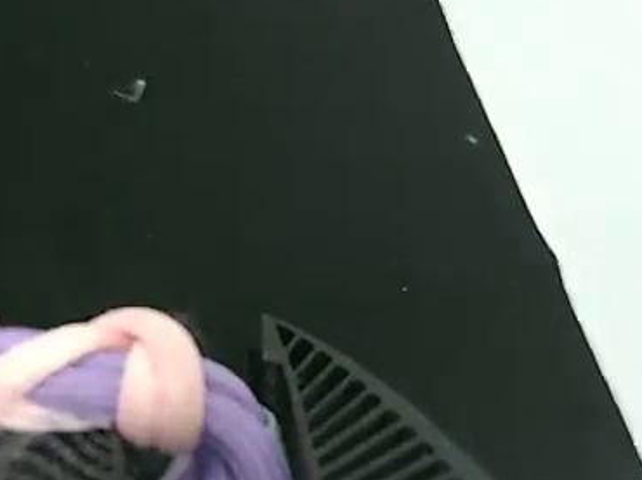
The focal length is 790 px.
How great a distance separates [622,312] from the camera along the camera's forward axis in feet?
1.558

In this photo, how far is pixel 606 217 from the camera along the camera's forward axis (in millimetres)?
484

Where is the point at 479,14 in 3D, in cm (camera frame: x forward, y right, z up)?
(56.1, 11.3, 16.1)

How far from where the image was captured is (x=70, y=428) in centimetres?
10.0

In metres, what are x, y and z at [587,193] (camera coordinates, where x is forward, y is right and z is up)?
(0.494, 0.165, 0.029)

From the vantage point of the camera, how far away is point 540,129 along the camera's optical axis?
520 mm

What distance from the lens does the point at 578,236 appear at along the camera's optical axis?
1.629ft

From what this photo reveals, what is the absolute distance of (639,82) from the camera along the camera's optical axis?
1.558ft

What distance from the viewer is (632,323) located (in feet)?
1.544

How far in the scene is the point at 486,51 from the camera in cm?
55.5

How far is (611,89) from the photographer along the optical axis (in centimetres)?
48.7
